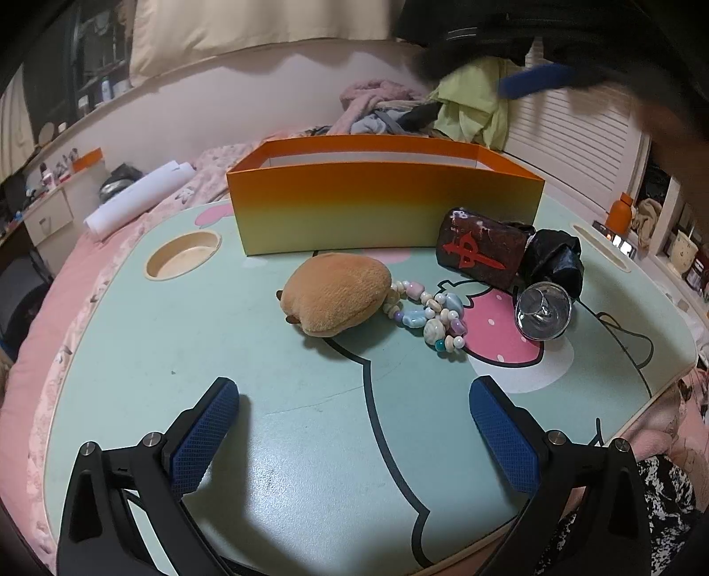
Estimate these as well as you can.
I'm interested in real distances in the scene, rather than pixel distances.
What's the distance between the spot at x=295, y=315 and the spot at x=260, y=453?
I get 6.5cm.
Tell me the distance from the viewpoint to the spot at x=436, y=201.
17.6cm.
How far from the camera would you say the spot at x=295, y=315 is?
12.7cm, roughly.
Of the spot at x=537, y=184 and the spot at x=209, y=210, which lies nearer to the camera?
The spot at x=537, y=184.
